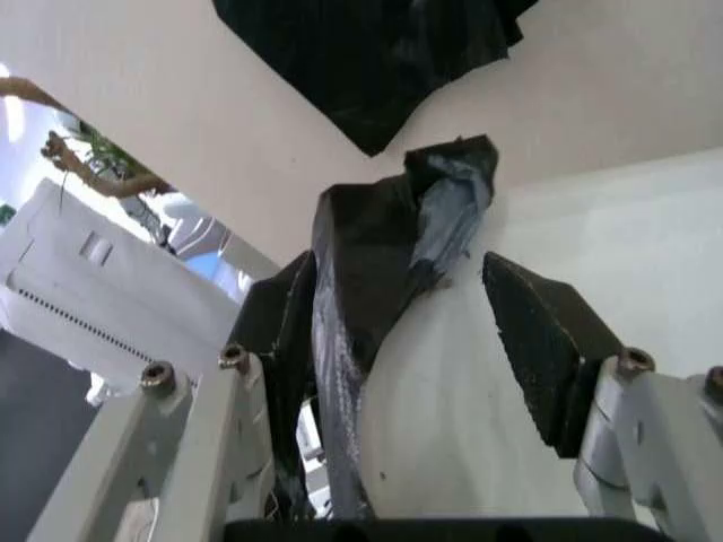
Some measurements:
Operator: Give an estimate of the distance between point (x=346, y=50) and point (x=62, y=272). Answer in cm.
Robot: 118.9 centimetres
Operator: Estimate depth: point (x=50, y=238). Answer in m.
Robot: Roughly 1.176 metres.
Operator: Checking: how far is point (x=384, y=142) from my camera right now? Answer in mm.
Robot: The depth is 579 millimetres.
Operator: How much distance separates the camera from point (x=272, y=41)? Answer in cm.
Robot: Roughly 48.0 centimetres from the viewpoint.
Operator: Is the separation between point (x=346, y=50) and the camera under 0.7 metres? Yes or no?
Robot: yes
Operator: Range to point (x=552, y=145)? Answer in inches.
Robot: 20.9 inches or so.
